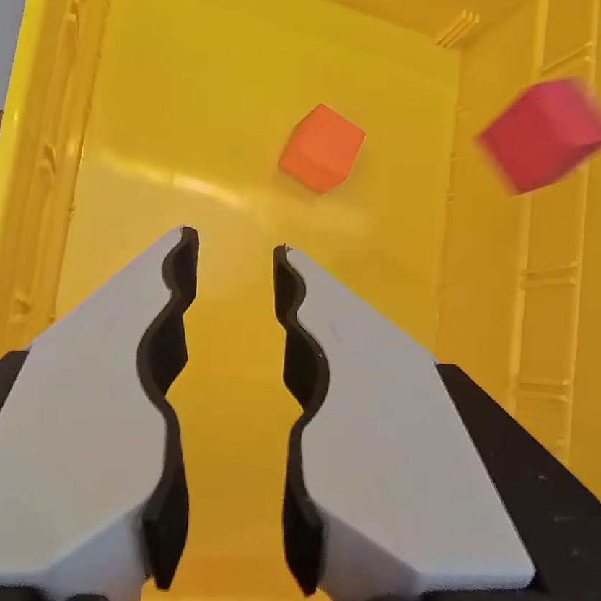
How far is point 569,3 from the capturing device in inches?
10.47

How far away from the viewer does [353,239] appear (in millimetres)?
289

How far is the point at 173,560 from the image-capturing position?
0.240 ft

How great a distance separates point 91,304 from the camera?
102 millimetres

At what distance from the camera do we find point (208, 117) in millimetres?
263

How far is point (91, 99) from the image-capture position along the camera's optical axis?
243mm

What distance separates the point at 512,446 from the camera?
83 mm

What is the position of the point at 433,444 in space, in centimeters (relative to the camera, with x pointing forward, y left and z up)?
(8.2, -1.8, -2.0)

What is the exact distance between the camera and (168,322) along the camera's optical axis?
101 millimetres

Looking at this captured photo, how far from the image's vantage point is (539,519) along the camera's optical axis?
0.07 metres
